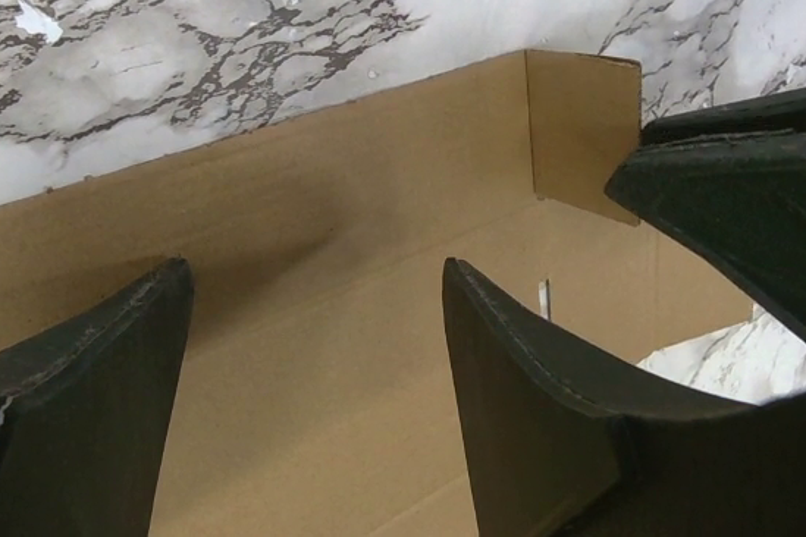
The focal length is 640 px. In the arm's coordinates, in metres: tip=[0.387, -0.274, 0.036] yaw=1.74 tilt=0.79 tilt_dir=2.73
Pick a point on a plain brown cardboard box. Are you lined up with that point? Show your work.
Plain brown cardboard box: pixel (314, 213)
Going straight down, the gripper lands at: (281, 250)
Error right in the image ≈ 0.009 m
Error up in the image ≈ 0.009 m
Image right, in the arm's axes = (cos(yaw), sin(yaw)) = (cos(1.74), sin(1.74)) = (-0.168, 0.986)
Image up, in the arm's axes = (-sin(yaw), cos(yaw)) = (-0.986, -0.168)
Move = error right × image right + error up × image up = 0.009 × (-0.168, 0.986) + 0.009 × (-0.986, -0.168) = (-0.010, 0.007) m
Goal = tip + move = (0.387, -0.274) + (-0.010, 0.007) = (0.377, -0.267) m
Distance to move = √((-0.010)² + 0.007²) = 0.012 m
Lined up (within 0.02 m)? 0.012 < 0.02, so yes
